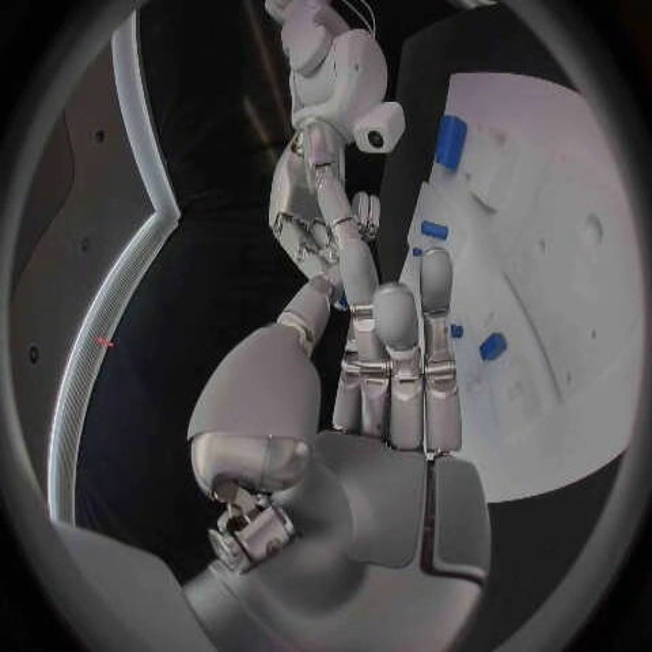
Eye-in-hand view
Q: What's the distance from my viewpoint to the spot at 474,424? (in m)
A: 0.16 meters
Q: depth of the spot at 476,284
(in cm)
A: 18 centimeters
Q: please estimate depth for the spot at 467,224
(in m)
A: 0.19 meters
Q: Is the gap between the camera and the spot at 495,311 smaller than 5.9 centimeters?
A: No
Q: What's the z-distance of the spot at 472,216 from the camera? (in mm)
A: 181 millimeters
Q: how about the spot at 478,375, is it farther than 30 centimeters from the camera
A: No
